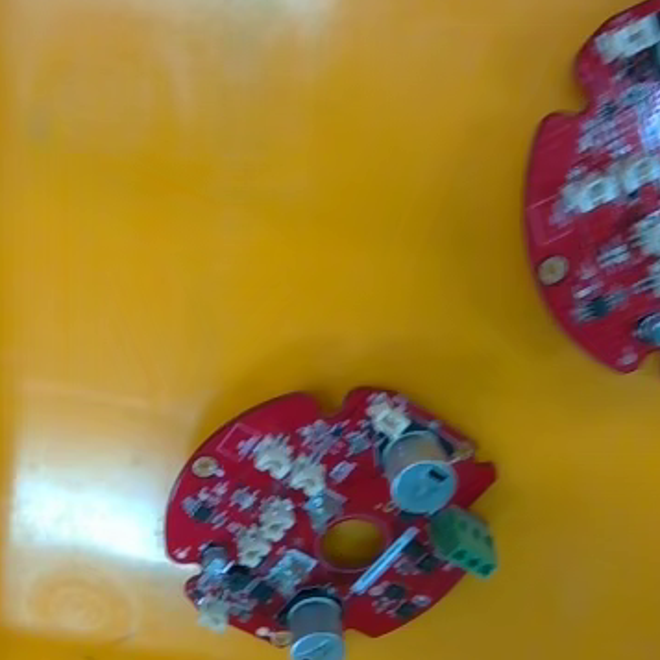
The green block width? (Unit: cm) A rough figure will do.
2
